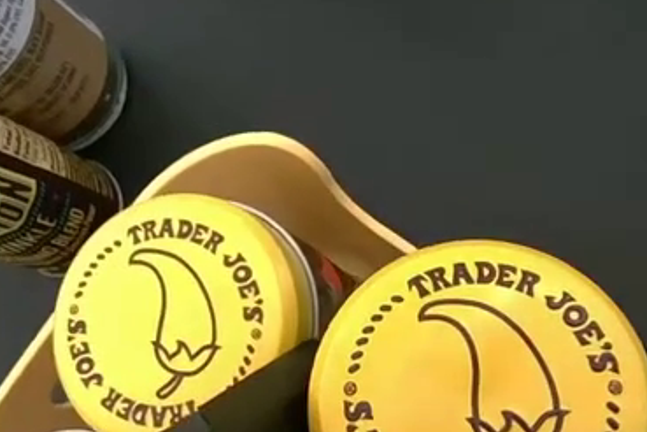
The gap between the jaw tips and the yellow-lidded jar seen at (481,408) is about 4 cm.
